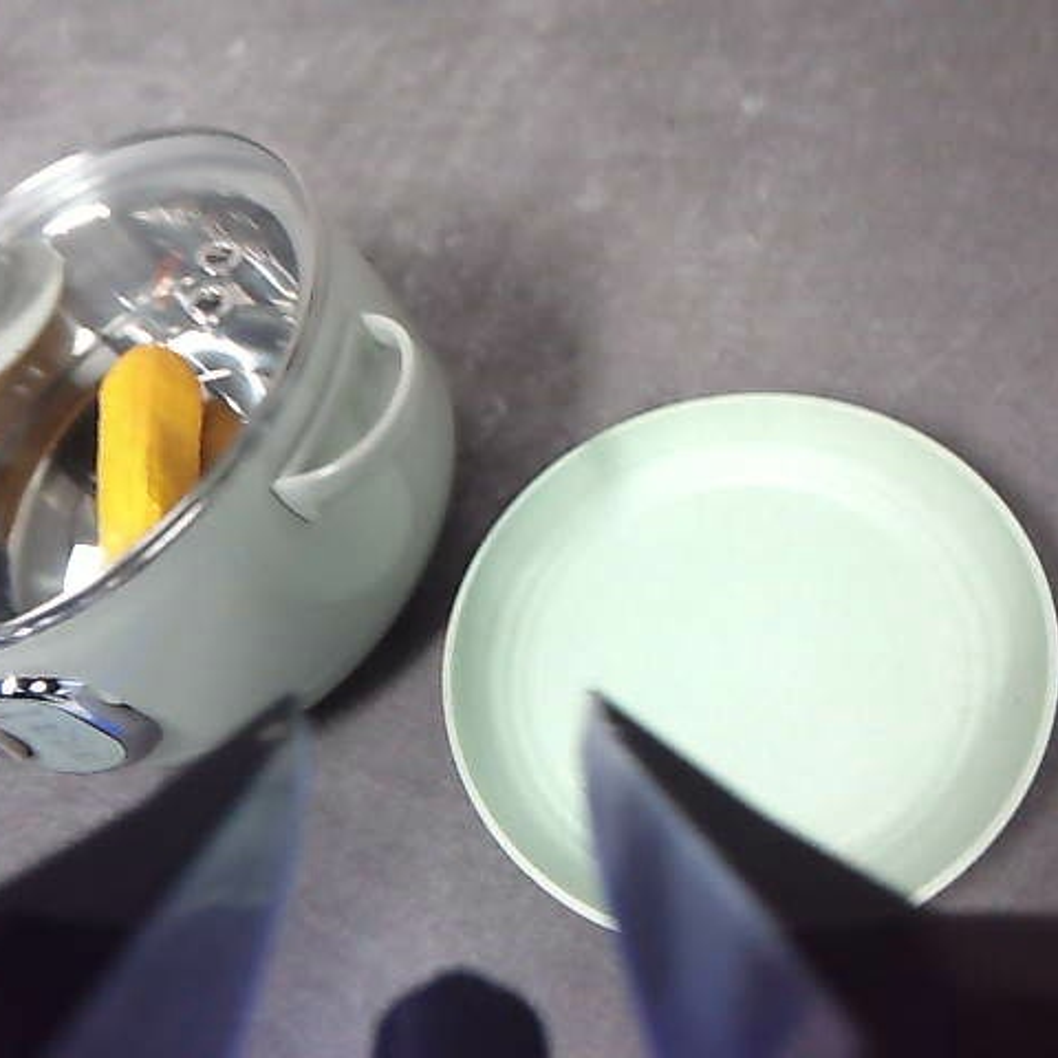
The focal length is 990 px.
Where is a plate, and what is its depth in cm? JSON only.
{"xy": [759, 642], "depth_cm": 35.2}
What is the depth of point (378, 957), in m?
0.358
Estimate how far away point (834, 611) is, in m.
0.346
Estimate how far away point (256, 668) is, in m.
0.358
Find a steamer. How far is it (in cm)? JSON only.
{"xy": [316, 552], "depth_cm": 34.8}
